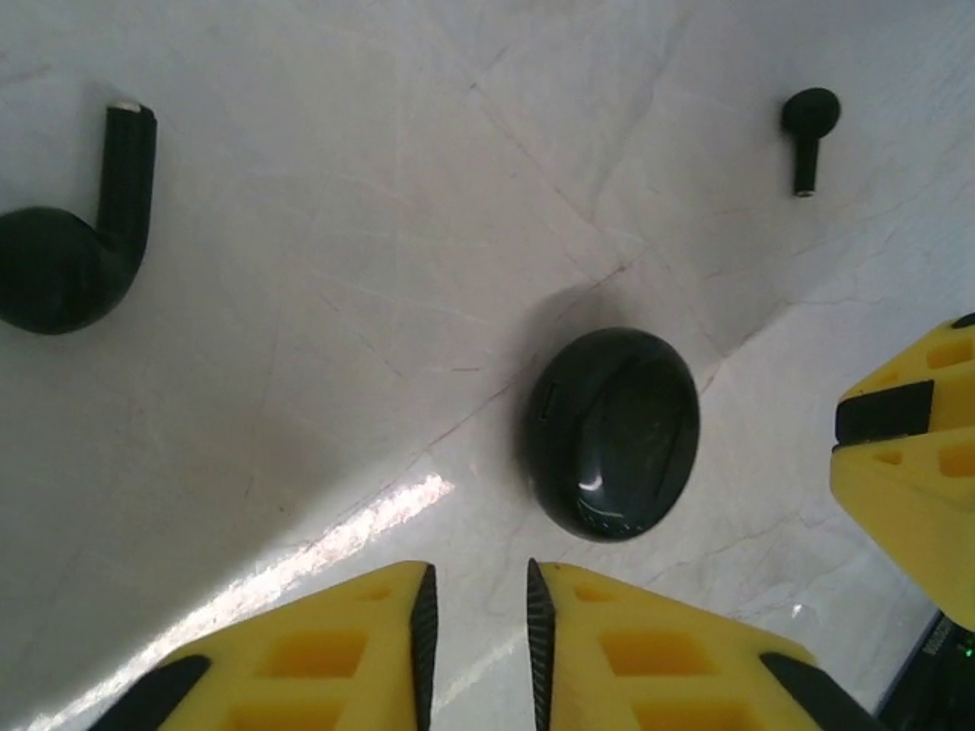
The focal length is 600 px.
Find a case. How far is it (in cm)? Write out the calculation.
Pixel: (613, 434)
Endpoints: (610, 329), (610, 539)
Size in the image = 539 - 329 = 210 px
Real size: about 4.6 cm
Distance = focal length * real size / size in the image = 600 * 4.6 / 210 = 13.1 cm
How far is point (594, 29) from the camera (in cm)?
13.5
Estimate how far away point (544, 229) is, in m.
0.133
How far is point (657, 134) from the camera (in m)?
0.152
